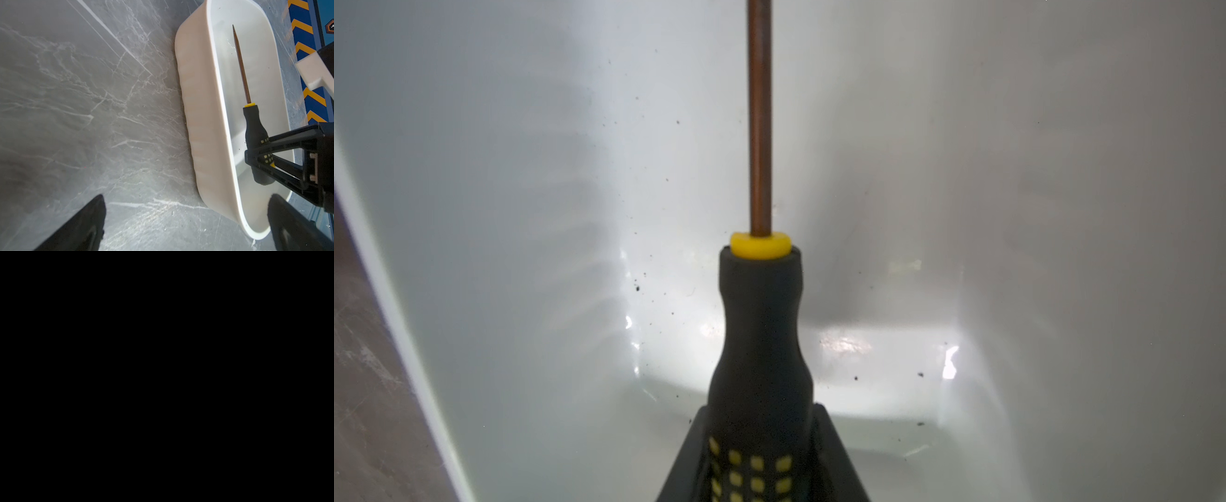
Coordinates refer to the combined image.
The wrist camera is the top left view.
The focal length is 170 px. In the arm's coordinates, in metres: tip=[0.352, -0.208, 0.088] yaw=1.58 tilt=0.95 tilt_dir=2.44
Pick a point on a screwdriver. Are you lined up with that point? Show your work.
Screwdriver: at (253, 122)
Going straight down, the gripper lands at: (131, 184)
Error right in the picture: about 0.135 m
Error up in the picture: about 0.058 m
Picture right, in the arm's axes = (cos(yaw), sin(yaw)) = (cos(1.58), sin(1.58)) = (-0.009, 1.000)
Picture up, in the arm's axes = (-sin(yaw), cos(yaw)) = (-1.000, -0.009)
Move = error right * picture right + error up * picture up = 0.135 * (-0.009, 1.000) + 0.058 * (-1.000, -0.009) = (-0.059, 0.134) m
Target = tip + move = (0.352, -0.208) + (-0.059, 0.134) = (0.293, -0.074) m
Distance to move = sqrt((-0.059)^2 + 0.134^2) = 0.146 m
Lined up (within 0.02 m)? 0.146 >= 0.02, so no
